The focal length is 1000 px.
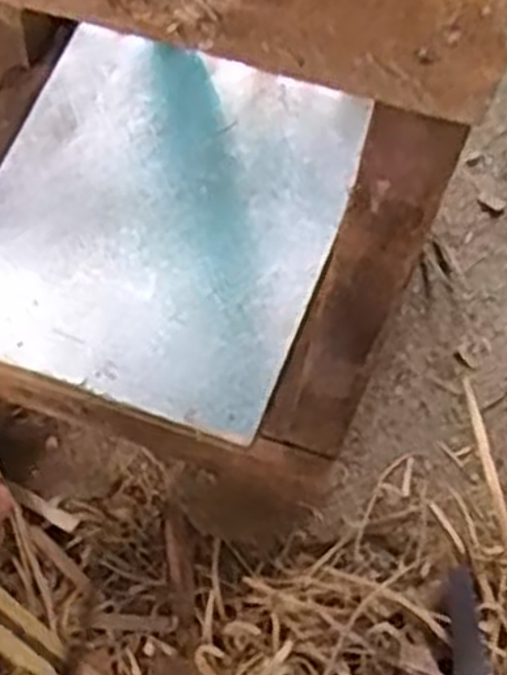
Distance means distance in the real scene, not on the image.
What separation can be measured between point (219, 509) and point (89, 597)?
0.131 m

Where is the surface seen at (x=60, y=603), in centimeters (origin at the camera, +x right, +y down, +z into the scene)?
(-15.7, 21.8, 78.7)

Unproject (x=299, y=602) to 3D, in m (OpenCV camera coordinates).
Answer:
(0.037, 0.212, 0.783)

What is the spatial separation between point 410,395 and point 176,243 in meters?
0.245

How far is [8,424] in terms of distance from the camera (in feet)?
2.804

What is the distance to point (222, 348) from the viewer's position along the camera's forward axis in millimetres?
764

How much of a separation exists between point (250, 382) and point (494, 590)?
239 millimetres

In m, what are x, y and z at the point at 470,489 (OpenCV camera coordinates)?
(0.180, 0.128, 0.838)

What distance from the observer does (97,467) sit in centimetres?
84.1

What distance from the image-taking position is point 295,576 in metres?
0.802

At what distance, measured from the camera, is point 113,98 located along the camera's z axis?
2.898 ft

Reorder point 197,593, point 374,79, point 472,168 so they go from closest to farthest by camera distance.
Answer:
1. point 374,79
2. point 197,593
3. point 472,168

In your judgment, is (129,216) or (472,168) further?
(472,168)

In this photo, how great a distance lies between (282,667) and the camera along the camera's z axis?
750mm

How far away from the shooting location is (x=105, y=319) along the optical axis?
777 mm

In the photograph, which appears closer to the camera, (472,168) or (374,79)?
(374,79)

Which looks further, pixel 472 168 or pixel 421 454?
pixel 472 168

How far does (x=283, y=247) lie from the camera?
80.8cm

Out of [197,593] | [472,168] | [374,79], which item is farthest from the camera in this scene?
[472,168]

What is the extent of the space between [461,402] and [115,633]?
35.5 centimetres

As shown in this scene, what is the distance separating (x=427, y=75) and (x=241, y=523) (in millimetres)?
519

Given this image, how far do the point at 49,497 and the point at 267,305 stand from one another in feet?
0.819

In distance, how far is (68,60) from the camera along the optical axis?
2.953 ft
